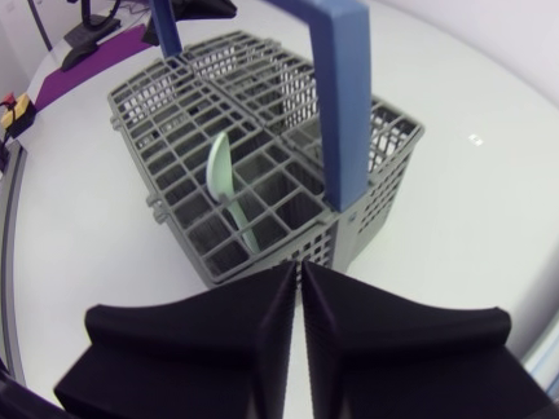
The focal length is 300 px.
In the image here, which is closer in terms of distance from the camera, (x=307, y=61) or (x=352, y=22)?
(x=352, y=22)

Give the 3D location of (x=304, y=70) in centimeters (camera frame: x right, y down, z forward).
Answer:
(1.7, -10.1, 19.7)

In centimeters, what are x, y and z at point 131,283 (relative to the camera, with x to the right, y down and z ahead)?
(-14.2, 7.2, 25.0)

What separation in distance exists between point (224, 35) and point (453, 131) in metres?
0.289

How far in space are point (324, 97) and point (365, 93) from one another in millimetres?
14

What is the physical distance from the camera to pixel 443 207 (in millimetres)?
258

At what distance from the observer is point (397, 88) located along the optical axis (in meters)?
0.367

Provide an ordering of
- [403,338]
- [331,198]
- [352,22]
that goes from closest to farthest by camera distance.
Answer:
[403,338], [352,22], [331,198]

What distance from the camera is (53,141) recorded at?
0.403 metres

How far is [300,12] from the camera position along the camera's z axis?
7.3cm

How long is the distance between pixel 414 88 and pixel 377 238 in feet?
0.833

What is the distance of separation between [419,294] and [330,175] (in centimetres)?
16.0

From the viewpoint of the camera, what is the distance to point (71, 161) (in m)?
0.363

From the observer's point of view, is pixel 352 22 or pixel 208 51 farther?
pixel 208 51

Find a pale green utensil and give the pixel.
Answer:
[224,185]

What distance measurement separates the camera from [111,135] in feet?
1.242

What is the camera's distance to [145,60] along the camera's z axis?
0.510 m

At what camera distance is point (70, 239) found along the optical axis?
285 millimetres
